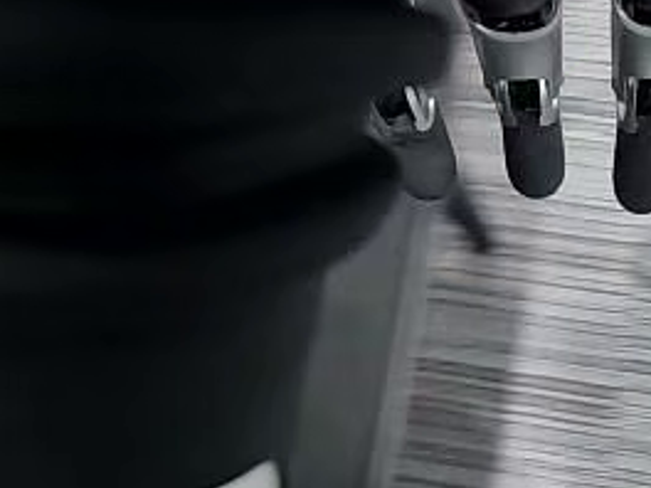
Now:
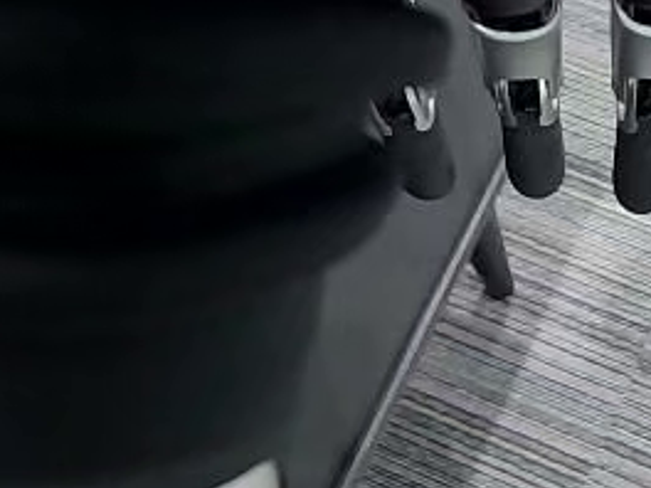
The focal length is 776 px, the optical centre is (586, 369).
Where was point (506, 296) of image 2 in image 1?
[493, 249]
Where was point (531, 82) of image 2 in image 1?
on the gripper
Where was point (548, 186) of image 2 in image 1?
on the gripper
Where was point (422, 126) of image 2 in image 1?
on the gripper
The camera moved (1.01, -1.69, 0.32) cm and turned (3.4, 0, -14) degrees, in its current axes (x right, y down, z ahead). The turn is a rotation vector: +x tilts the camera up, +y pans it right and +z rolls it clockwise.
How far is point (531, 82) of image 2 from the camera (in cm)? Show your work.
Same point in image 1: it moves with the camera, so can't triangulate
Depth by eye: about 15.3 cm
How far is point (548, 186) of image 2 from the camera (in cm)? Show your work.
Same point in image 1: it moves with the camera, so can't triangulate
Depth by eye: about 19.1 cm
